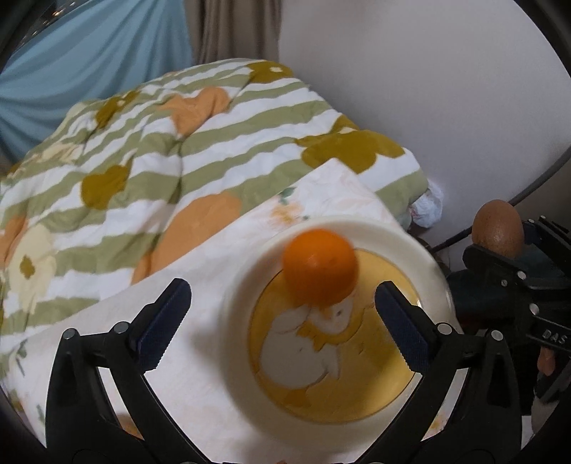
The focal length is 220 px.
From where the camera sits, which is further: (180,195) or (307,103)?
(307,103)

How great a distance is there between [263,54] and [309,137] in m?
0.84

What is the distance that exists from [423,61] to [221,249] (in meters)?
0.69

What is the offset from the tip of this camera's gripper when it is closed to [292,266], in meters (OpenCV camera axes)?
(0.006, -0.003, 0.015)

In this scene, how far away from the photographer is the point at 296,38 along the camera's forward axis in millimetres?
763

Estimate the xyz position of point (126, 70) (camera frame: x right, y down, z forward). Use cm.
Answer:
(-84.7, -79.2, 73.9)

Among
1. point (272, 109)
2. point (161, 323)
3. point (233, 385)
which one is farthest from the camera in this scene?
point (272, 109)

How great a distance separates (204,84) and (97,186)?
529 mm

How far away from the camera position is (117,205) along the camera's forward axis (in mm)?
357

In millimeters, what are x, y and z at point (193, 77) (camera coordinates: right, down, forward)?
(-374, -580, 715)

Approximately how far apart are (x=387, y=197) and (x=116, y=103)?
1.01 m

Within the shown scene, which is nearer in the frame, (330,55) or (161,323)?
(161,323)

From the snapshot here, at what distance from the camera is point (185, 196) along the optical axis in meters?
0.44

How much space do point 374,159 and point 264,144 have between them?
0.26 m

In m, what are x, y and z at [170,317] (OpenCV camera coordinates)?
(-0.051, 0.044, 0.081)

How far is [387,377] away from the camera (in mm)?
139

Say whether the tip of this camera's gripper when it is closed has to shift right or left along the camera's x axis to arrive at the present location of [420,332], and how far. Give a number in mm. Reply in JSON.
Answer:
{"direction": "right", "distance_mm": 52}

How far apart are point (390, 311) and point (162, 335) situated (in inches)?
4.02

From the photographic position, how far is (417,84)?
470mm

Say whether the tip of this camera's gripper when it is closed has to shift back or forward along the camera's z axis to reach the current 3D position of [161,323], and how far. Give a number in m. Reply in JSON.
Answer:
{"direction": "back", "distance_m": 0.058}

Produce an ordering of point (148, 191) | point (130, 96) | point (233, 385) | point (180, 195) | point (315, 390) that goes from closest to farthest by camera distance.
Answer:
1. point (233, 385)
2. point (315, 390)
3. point (148, 191)
4. point (180, 195)
5. point (130, 96)

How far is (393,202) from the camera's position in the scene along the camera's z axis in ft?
1.30

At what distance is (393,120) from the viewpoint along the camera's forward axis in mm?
625

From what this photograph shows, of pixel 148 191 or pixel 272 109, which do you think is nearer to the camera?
pixel 148 191

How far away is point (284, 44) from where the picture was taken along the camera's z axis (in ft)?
2.79

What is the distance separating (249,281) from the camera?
0.514 ft

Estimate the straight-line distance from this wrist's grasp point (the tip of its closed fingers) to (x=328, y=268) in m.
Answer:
0.03
